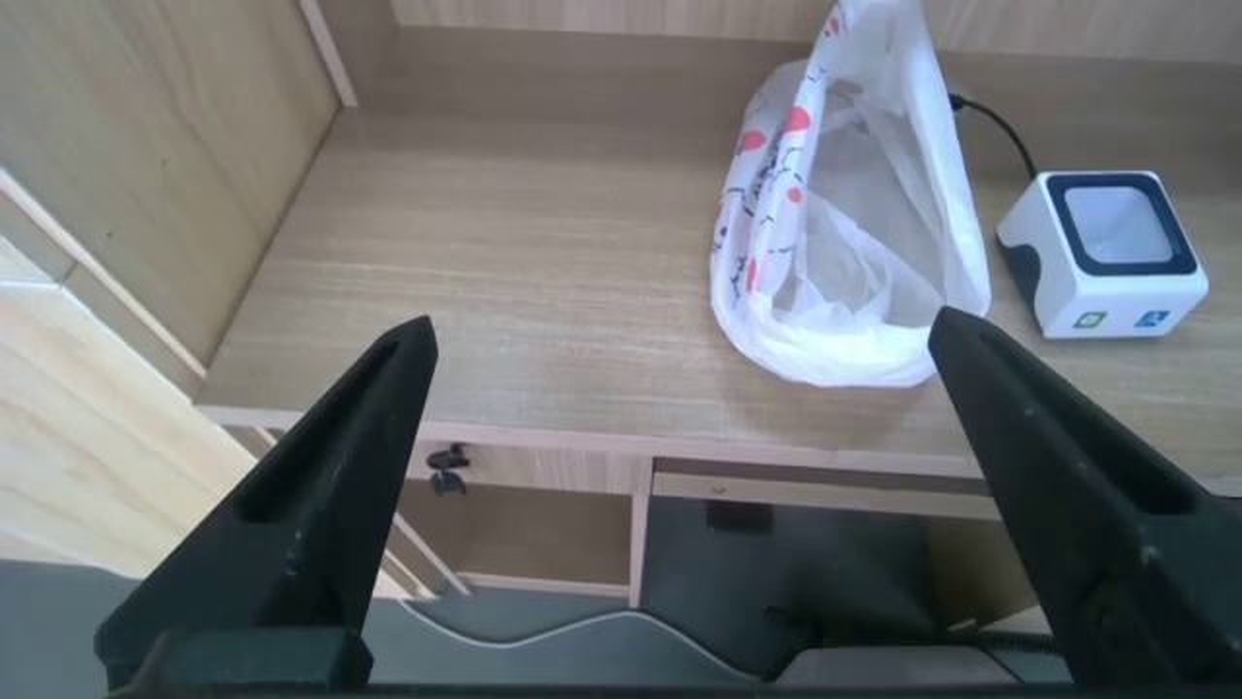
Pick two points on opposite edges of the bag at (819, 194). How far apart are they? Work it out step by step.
Real span ≈ 17.2 cm
Endpoints: (720, 194), (971, 194)
Span in the image = 971 - 720 = 251 px
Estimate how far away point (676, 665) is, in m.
1.00
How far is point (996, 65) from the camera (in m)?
0.67
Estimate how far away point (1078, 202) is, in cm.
46.1
